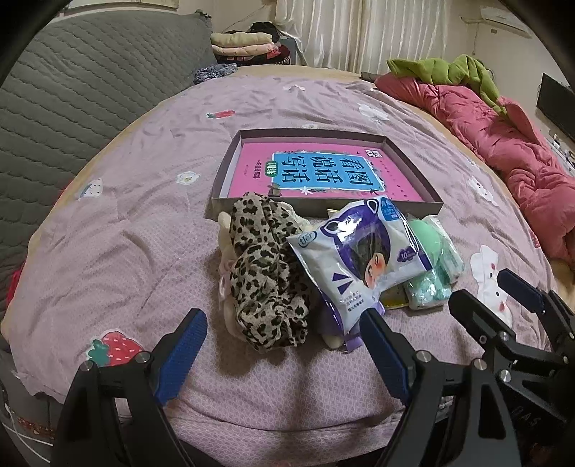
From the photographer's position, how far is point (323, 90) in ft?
2.155

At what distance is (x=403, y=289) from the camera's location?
0.670ft

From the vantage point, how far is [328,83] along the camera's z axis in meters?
0.737

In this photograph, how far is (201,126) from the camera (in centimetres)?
43.2

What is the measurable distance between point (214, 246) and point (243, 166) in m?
0.171

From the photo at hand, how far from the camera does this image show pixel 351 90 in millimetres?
705

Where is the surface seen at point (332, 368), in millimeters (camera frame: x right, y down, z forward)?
(38, 95, 158)

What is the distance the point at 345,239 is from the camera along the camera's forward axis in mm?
143

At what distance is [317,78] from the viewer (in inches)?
34.09

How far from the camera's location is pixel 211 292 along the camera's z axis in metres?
0.196

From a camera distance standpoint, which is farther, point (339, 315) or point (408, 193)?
point (408, 193)

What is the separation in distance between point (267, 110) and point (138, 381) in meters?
0.574

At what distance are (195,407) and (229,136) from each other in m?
0.455

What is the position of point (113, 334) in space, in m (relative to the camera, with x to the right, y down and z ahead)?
(-0.176, 0.086, 0.162)

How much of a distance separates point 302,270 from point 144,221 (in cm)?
21.7

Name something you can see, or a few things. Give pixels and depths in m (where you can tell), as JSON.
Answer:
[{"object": "red quilt", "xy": [502, 143]}, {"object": "shallow box", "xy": [427, 207], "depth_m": 0.245}, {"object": "leopard-print cloth", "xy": [266, 273], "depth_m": 0.132}, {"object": "green sponge", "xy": [427, 244], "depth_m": 0.168}, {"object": "grey quilted headboard", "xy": [72, 89]}, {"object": "white-and-purple cartoon tissue pack", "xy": [359, 259], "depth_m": 0.141}]

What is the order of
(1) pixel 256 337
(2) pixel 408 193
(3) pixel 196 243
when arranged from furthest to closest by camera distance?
(2) pixel 408 193 → (3) pixel 196 243 → (1) pixel 256 337

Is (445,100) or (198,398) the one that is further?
(445,100)
